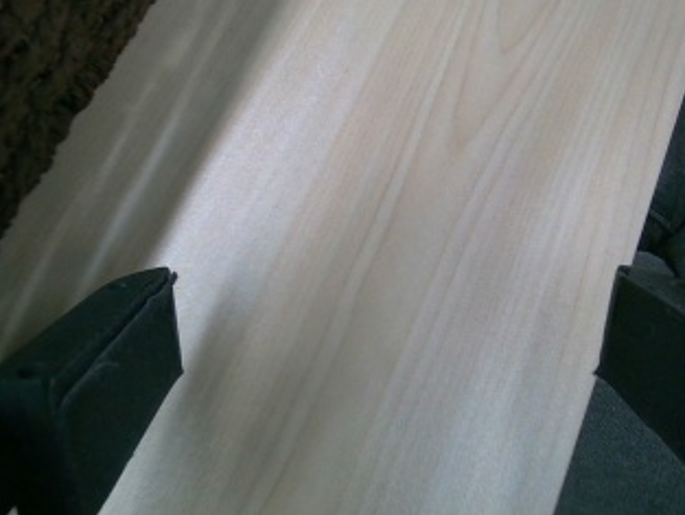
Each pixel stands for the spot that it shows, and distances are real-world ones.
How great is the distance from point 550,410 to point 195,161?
0.13m

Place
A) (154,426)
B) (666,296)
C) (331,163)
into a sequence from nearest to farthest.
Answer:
(666,296) < (154,426) < (331,163)

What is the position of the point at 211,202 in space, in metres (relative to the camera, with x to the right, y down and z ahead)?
(-0.038, -0.016, 0.137)

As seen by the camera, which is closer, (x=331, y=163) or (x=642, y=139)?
(x=331, y=163)

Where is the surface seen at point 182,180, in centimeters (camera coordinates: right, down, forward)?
(-4.6, -2.2, 13.7)

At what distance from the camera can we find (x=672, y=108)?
17.3 cm

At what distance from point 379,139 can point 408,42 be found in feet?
0.12

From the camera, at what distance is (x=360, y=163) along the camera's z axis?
14.8 centimetres

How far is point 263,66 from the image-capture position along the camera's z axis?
147mm

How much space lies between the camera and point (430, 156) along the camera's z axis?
15.2 centimetres

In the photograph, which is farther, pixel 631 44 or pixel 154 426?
pixel 631 44

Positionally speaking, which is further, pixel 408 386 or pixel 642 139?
pixel 642 139

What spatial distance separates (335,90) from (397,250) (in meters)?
0.05

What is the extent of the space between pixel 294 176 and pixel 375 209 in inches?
1.04

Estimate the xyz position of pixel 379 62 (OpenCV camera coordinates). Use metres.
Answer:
(0.012, -0.063, 0.154)

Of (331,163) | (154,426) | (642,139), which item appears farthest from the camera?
(642,139)

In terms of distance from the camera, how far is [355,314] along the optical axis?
140 millimetres

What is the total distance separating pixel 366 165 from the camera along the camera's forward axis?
14.8 centimetres

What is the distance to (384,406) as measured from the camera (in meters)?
0.14

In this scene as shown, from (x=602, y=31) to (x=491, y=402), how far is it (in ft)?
0.46

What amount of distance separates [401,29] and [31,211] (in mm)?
125

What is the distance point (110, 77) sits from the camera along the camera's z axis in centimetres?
13.8

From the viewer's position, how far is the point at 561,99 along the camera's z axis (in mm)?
165
